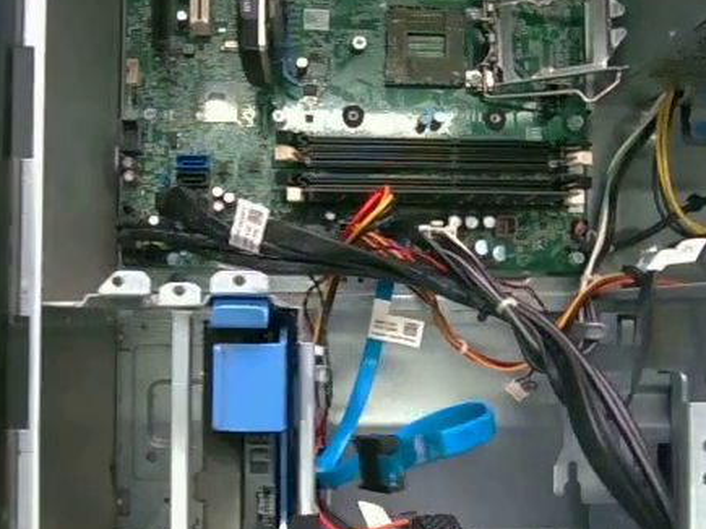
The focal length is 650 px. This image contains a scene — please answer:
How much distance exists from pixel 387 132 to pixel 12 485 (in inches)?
9.57

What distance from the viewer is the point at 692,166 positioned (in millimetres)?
362

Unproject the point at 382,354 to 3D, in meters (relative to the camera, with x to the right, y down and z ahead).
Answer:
(0.016, 0.049, 0.349)

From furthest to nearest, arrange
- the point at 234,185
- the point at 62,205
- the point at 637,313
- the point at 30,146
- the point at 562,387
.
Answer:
the point at 234,185, the point at 637,313, the point at 562,387, the point at 62,205, the point at 30,146

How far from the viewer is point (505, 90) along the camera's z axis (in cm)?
34.7

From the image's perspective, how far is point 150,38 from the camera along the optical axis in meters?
0.336

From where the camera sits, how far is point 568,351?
0.263 metres

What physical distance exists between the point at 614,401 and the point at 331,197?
15.8 centimetres

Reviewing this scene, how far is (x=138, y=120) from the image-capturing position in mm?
325

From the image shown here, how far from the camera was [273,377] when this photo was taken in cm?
19.1

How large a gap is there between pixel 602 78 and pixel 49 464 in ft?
1.013

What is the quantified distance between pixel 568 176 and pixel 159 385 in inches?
9.40

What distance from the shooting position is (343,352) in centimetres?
34.5

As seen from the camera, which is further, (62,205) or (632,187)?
(632,187)

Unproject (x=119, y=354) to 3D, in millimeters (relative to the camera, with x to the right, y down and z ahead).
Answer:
(-125, 48, 337)

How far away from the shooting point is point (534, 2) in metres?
0.340

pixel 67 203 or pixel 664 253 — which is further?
pixel 664 253

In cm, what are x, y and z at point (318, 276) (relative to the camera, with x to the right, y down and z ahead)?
(-1.5, 0.6, 28.1)

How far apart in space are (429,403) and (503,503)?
0.224 ft

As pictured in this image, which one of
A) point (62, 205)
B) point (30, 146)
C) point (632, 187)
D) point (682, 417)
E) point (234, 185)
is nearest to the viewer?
point (30, 146)

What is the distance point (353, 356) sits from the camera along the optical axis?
34.5cm

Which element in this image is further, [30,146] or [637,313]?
[637,313]

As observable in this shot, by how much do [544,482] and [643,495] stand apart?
5.15 inches
